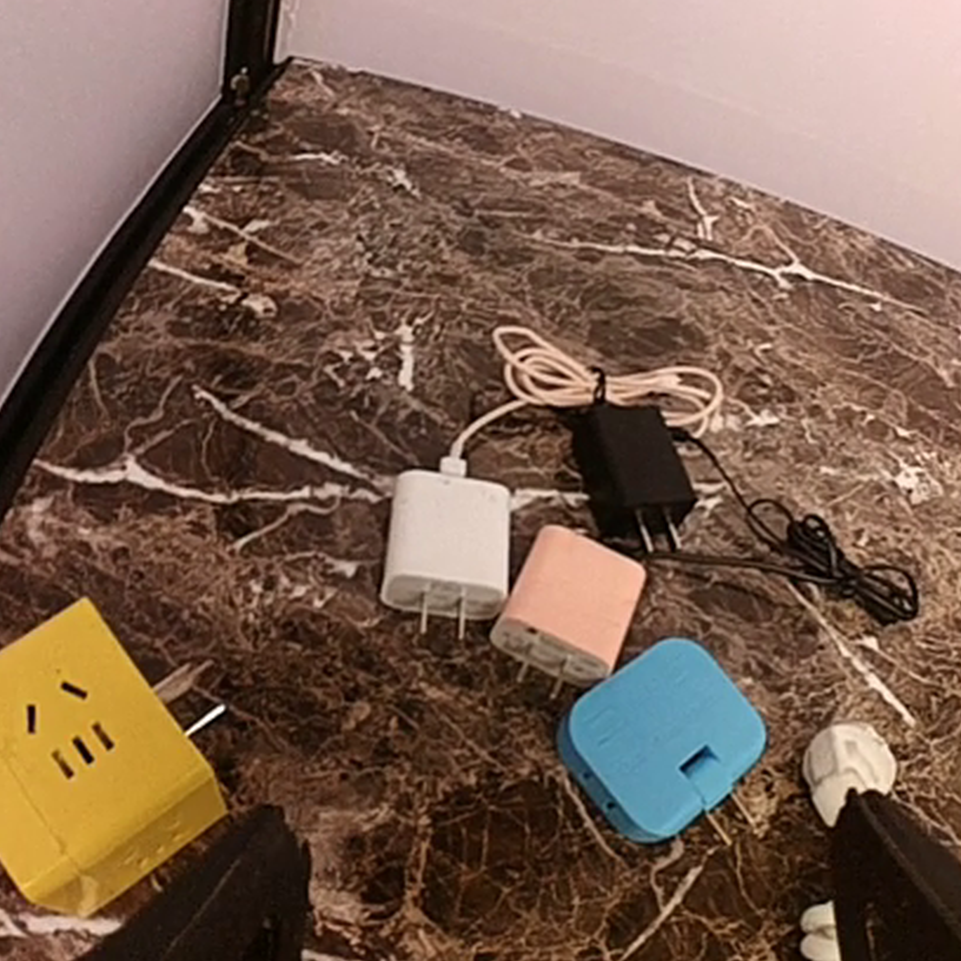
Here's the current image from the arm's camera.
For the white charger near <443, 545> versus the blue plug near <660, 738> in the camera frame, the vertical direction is up.
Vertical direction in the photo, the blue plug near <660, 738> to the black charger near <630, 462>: up.
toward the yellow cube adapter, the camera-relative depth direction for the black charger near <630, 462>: closer
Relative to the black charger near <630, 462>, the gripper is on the left.
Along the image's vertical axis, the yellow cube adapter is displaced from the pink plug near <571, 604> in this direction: down.
